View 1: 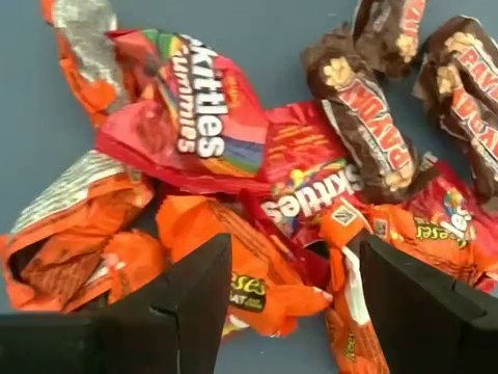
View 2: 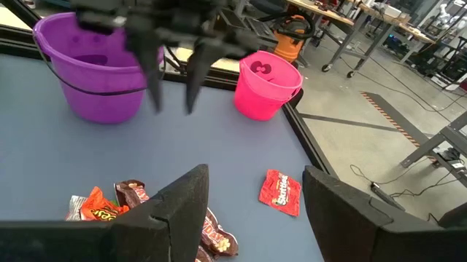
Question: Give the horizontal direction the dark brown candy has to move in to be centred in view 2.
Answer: right

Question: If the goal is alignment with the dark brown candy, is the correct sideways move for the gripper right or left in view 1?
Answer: right

